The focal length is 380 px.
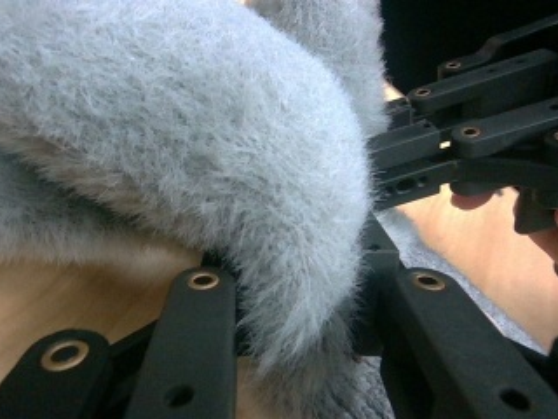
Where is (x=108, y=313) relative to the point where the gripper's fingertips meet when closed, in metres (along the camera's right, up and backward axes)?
(-0.073, -0.035, -0.037)

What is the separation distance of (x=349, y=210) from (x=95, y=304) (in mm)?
116

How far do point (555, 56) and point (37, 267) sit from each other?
20.5cm

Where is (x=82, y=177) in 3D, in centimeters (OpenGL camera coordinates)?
(-4.6, 0.7, -8.5)

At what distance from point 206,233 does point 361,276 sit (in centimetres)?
3.7

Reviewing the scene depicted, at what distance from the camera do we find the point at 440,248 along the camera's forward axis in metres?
0.27

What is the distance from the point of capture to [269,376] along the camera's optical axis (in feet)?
0.28

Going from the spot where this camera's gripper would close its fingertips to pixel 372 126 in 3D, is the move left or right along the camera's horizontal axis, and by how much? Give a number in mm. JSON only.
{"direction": "right", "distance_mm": 23}

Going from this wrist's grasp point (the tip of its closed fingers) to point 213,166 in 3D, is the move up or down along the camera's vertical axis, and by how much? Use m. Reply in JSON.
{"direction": "up", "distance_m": 0.017}

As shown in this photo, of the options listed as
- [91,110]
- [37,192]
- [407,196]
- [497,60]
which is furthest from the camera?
[497,60]

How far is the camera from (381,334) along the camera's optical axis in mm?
82

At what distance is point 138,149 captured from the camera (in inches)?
3.26

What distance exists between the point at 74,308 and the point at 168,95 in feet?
0.35

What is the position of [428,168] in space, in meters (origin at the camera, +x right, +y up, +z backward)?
(0.046, 0.013, -0.119)

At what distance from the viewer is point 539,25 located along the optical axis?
0.488 feet

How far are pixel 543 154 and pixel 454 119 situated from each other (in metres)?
0.05

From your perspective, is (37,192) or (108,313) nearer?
(37,192)

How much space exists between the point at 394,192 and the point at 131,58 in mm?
88

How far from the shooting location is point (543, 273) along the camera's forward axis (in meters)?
0.32

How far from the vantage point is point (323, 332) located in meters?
0.08

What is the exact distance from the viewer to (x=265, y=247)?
0.275ft

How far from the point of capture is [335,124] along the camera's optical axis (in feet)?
0.30

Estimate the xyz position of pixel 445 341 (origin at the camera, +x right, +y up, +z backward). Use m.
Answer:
(0.025, -0.020, -0.058)

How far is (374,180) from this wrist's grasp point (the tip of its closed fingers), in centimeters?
3.2

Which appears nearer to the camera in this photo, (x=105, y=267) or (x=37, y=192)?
(x=37, y=192)

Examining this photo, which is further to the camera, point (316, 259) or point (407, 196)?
point (407, 196)

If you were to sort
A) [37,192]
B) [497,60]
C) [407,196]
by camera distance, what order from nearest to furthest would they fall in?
[37,192] → [407,196] → [497,60]
